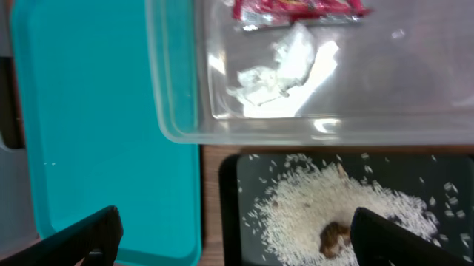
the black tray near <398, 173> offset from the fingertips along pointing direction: 14.3cm.
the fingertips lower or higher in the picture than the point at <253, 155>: Lower.
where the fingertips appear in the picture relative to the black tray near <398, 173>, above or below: Below.
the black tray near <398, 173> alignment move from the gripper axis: 17.4cm right / 7.5cm down.
